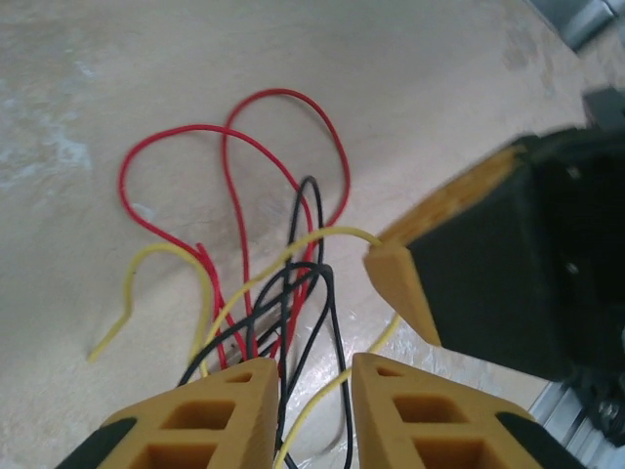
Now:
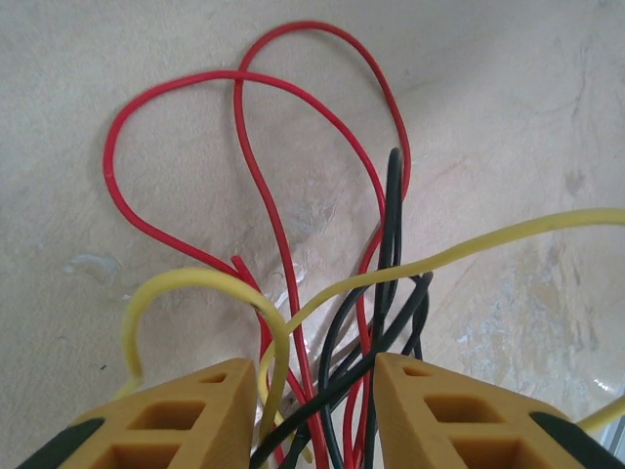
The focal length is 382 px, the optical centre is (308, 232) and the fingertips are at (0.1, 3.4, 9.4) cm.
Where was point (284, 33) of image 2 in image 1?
[263, 96]
